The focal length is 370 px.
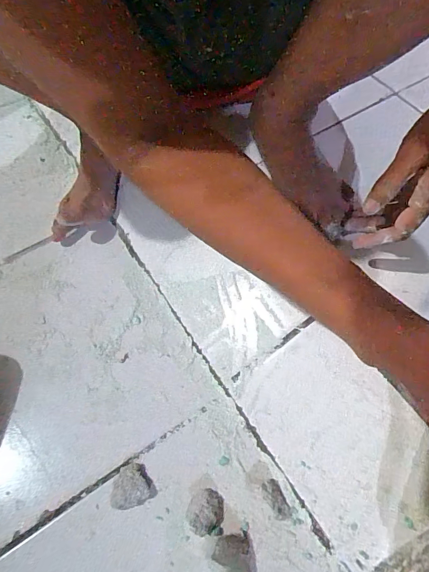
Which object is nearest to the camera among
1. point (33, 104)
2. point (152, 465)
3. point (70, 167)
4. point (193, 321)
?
point (152, 465)

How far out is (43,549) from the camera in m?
0.321

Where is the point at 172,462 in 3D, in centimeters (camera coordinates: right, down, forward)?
(-4.1, 17.1, 35.4)

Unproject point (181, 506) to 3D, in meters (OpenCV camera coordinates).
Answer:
(-0.030, 0.202, 0.334)

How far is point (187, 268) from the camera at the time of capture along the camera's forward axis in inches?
16.89

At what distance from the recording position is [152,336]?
0.415 m

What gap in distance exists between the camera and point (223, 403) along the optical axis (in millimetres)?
377

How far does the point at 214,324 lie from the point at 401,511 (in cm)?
23.4

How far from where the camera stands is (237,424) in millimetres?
368

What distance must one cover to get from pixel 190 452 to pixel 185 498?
3.9cm

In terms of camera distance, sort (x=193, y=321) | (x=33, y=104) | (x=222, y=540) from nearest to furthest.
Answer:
1. (x=222, y=540)
2. (x=193, y=321)
3. (x=33, y=104)

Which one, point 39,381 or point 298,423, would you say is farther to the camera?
point 39,381

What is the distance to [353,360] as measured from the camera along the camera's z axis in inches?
13.66

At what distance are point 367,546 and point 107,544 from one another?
22.2 cm

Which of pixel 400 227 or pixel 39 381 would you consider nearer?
pixel 400 227

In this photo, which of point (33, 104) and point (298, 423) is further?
point (33, 104)

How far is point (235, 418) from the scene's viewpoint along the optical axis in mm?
370

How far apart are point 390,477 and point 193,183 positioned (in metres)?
0.303

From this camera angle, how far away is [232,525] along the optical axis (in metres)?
0.326

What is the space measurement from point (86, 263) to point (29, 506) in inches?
10.48

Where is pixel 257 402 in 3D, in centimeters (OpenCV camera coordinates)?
(4.3, 11.6, 36.3)

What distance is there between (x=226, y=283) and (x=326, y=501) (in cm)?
22.8

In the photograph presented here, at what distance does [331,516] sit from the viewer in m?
0.320
